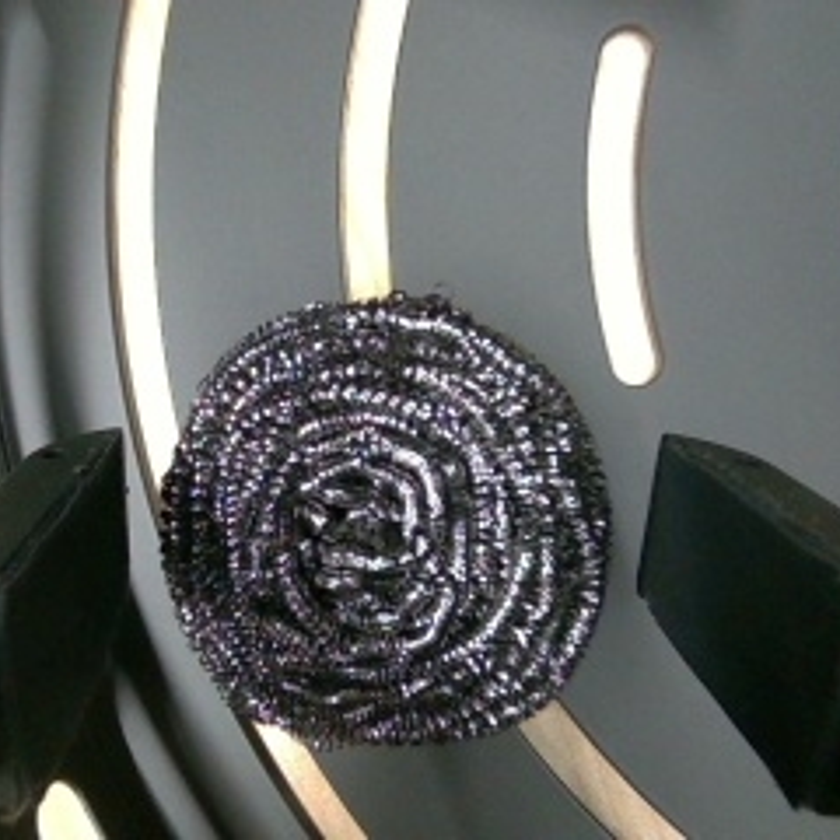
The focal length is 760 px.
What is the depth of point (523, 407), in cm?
9.3
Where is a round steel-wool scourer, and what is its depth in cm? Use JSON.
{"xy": [386, 509], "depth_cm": 9.1}
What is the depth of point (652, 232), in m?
0.126
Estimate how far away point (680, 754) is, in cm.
12.7
